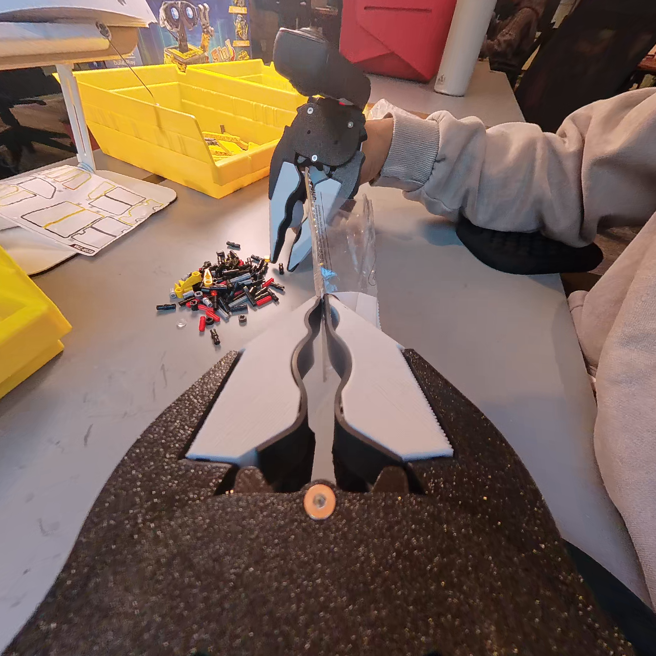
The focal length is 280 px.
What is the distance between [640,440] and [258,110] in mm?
638

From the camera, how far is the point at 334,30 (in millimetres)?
872

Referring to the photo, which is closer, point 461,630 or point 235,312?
point 461,630

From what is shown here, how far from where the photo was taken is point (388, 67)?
33.89 inches

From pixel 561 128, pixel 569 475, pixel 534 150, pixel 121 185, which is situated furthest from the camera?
pixel 121 185

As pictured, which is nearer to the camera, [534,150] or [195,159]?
[534,150]

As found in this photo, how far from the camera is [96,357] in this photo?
0.730 feet

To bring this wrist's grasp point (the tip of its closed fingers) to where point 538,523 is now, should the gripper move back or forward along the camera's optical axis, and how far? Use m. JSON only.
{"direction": "back", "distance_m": 0.100}

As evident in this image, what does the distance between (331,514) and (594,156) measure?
0.439 meters

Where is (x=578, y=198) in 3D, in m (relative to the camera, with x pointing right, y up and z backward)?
(0.299, 0.155, -0.329)

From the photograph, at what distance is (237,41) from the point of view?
1.905ft

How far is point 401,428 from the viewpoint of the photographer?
71 millimetres

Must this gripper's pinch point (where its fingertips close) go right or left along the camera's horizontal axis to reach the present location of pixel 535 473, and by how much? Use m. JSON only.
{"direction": "right", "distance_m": 0.146}

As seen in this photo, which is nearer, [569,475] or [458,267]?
[569,475]

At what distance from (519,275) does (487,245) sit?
0.181 feet

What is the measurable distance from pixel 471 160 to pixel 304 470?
37.7 centimetres

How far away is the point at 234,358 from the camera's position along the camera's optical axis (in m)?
0.093

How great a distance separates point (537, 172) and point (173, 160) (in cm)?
47.6

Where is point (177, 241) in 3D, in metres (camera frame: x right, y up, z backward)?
(-0.183, 0.105, -0.334)

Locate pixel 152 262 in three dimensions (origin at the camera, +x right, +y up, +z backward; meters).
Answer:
(-0.193, 0.072, -0.304)

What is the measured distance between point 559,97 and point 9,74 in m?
2.390

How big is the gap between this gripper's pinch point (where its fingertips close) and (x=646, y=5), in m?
1.331

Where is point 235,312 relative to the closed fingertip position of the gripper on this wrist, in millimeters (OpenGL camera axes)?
(-90, 1, -115)

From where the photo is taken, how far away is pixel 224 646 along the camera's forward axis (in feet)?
0.121

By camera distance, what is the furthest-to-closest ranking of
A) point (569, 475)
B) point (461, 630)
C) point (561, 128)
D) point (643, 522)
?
point (561, 128) > point (569, 475) > point (643, 522) > point (461, 630)

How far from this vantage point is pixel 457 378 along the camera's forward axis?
238 millimetres

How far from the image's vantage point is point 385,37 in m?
0.804
